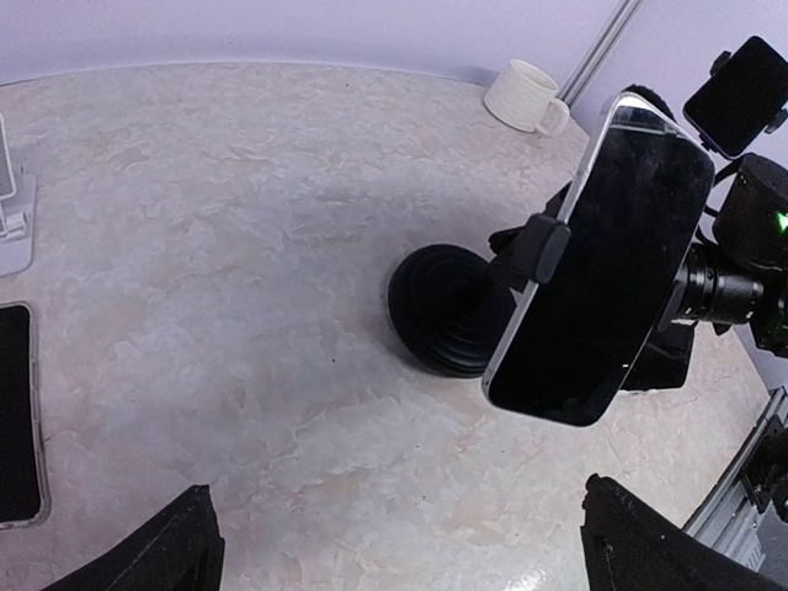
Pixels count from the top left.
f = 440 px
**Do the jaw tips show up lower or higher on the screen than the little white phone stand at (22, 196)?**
lower

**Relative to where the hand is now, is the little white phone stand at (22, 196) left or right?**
left

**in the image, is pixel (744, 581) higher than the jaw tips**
no

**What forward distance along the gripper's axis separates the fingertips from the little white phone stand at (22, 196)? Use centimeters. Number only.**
22

